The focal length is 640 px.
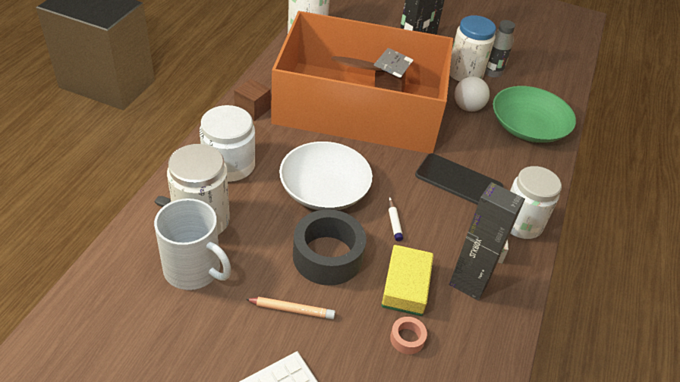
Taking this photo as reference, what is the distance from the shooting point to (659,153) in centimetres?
268.2

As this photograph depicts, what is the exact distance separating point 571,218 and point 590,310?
40.2cm

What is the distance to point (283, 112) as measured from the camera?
1155mm

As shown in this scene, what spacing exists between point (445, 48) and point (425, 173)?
27.4cm

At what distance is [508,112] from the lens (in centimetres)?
125.5

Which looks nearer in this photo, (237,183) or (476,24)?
(237,183)

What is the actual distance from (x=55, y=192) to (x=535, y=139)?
5.672ft

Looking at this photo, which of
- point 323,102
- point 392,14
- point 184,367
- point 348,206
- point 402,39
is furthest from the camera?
point 392,14

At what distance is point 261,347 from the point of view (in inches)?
34.00

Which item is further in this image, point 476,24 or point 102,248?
point 476,24

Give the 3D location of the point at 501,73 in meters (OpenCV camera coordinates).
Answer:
(0.337, -0.245, 1.341)

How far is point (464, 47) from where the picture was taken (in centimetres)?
125.7

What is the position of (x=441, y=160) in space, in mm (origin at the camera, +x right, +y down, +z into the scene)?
(180, -55, 1139)

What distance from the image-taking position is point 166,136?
2488 millimetres

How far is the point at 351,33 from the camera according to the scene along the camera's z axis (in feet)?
4.067

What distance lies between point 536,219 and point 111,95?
6.554 feet

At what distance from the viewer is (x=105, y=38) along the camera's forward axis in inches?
91.75
